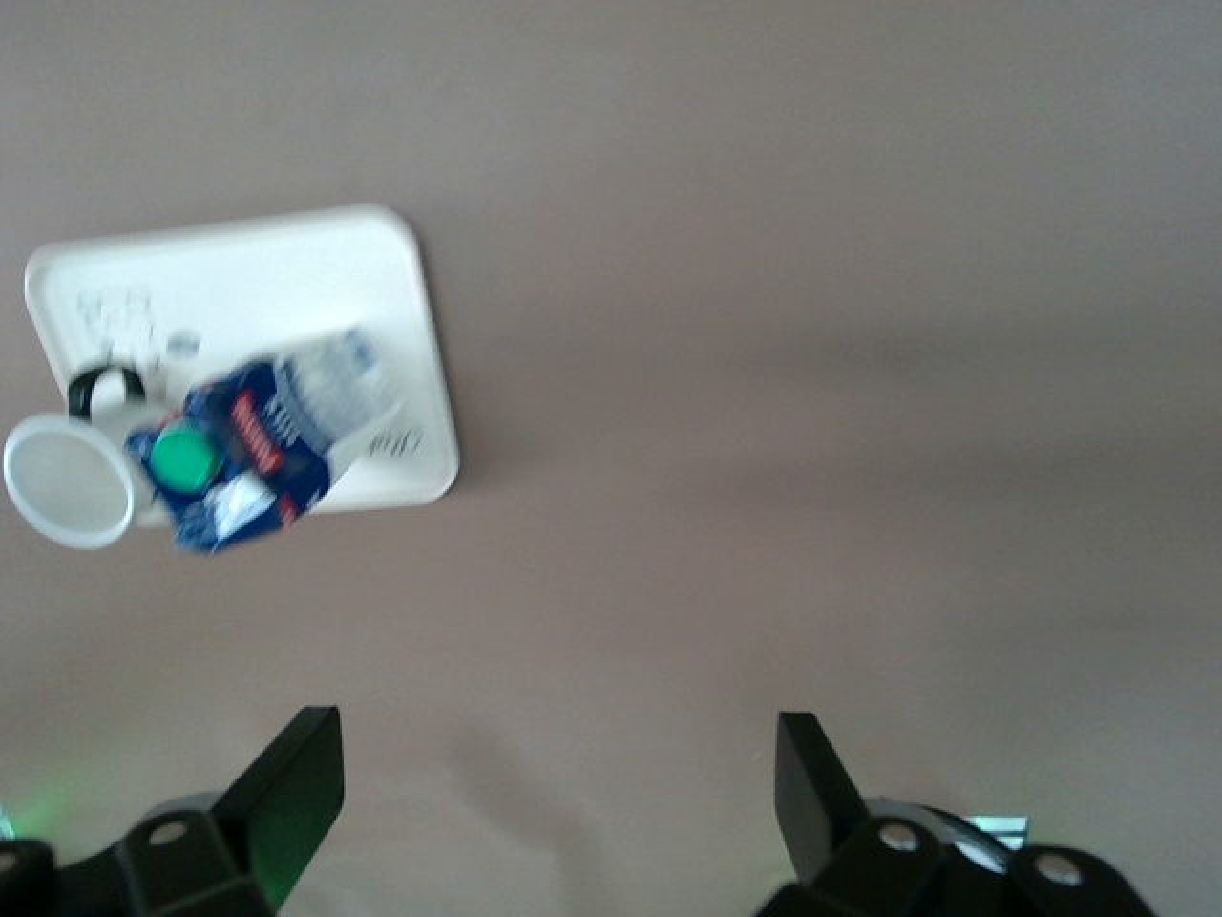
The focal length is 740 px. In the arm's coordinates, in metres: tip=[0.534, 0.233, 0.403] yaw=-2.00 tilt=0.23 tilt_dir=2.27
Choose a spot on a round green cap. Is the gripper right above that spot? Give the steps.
Round green cap: at (184, 459)
Where the gripper would land: (648, 369)
Gap right in the image ~ -0.233 m
Gap up in the image ~ -0.009 m
Image right, in the arm's axes = (cos(yaw), sin(yaw)) = (cos(-2.00), sin(-2.00)) = (-0.416, -0.909)
Image up, in the arm's axes = (-sin(yaw), cos(yaw)) = (0.909, -0.416)
Move = gap right * image right + gap up * image up = -0.233 * (-0.416, -0.909) + (-0.009) * (0.909, -0.416) = (0.089, 0.216) m
Target = tip + move = (0.534, 0.233) + (0.089, 0.216) = (0.623, 0.449) m
Distance to move = sqrt(0.089**2 + 0.216**2) = 0.234 m
Lined up (within 0.02 m)? 0.234 >= 0.02, so no
